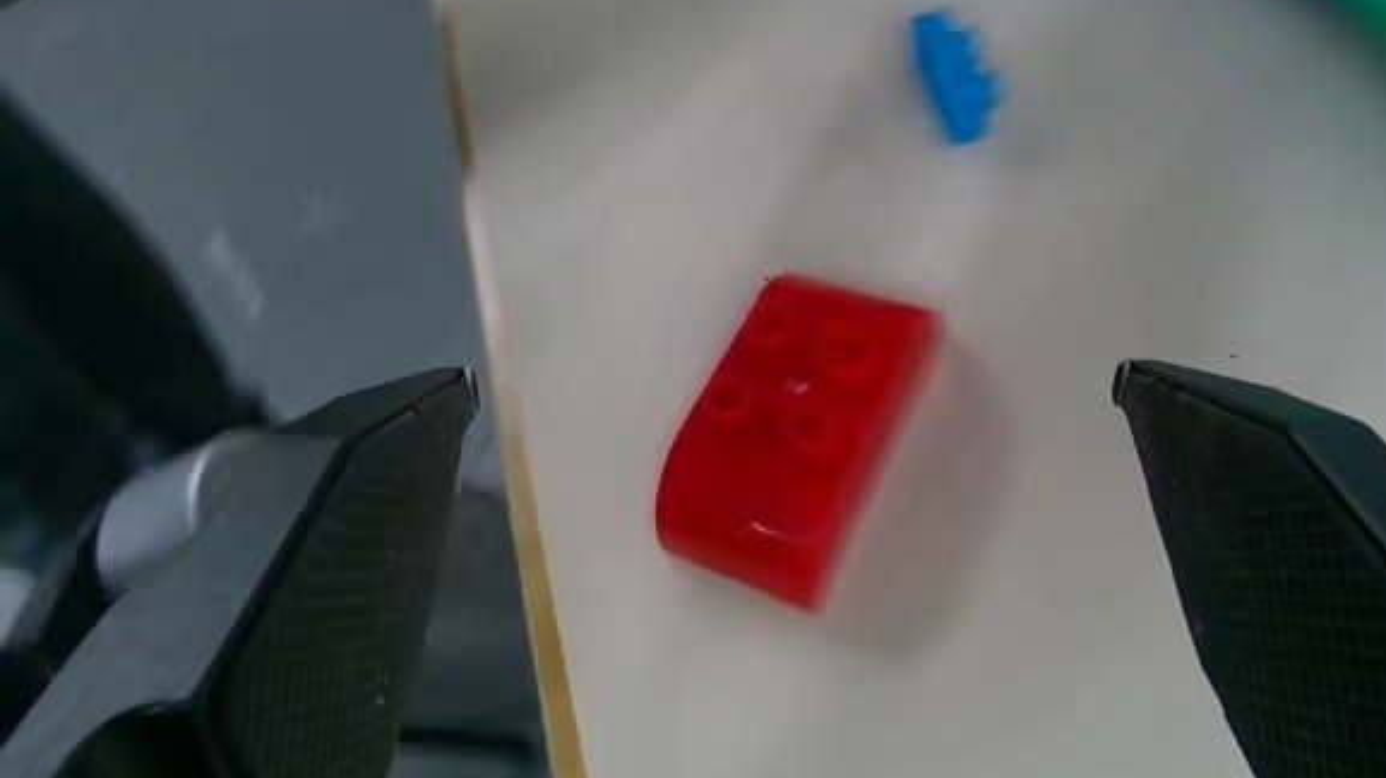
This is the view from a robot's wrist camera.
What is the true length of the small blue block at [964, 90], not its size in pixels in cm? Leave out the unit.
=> 3.1
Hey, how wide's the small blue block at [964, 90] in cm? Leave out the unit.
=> 1.3
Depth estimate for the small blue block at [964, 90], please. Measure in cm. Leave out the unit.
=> 20.8
